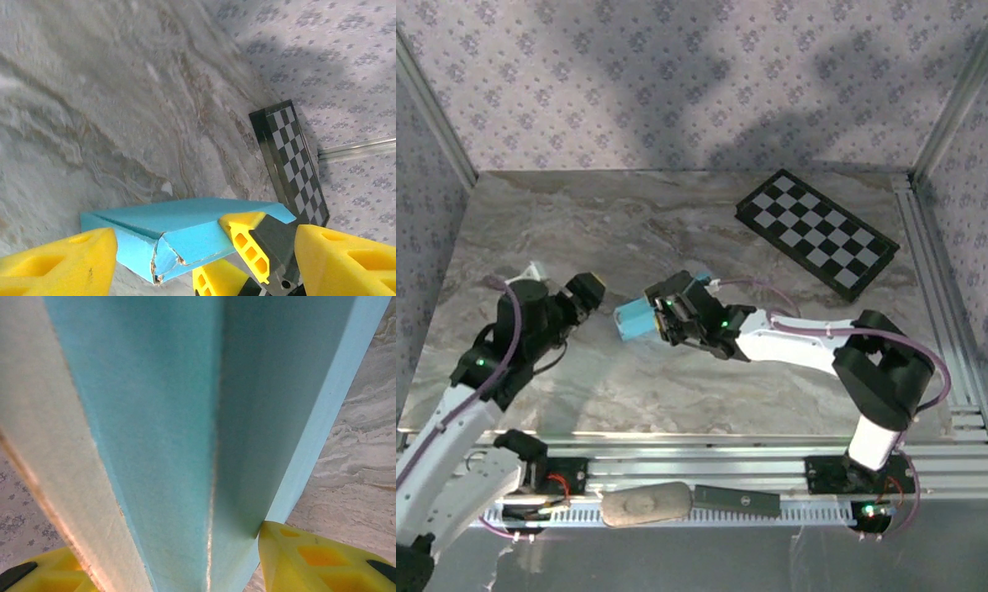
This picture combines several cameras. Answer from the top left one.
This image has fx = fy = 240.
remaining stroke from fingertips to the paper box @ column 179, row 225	8.4 centimeters.
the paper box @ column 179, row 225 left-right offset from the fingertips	Left: 2.0 centimeters.
